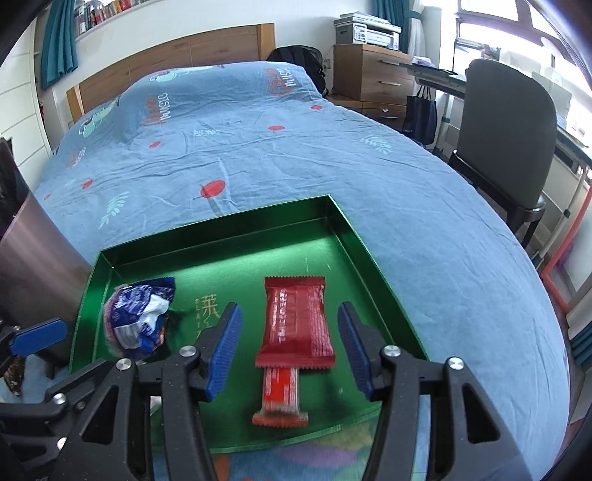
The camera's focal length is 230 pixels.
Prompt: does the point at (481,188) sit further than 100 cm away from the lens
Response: No

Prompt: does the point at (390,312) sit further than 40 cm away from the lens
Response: No

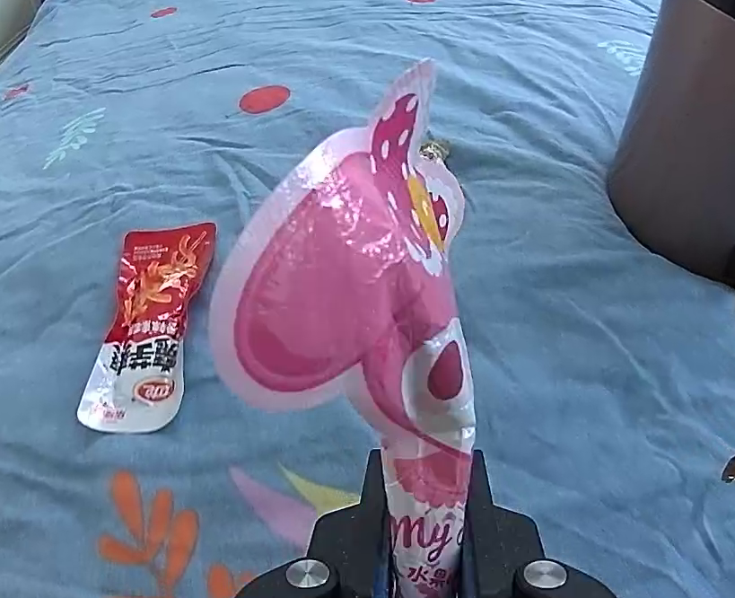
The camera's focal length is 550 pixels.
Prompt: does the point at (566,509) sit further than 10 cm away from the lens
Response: Yes

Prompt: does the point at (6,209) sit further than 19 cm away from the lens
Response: Yes

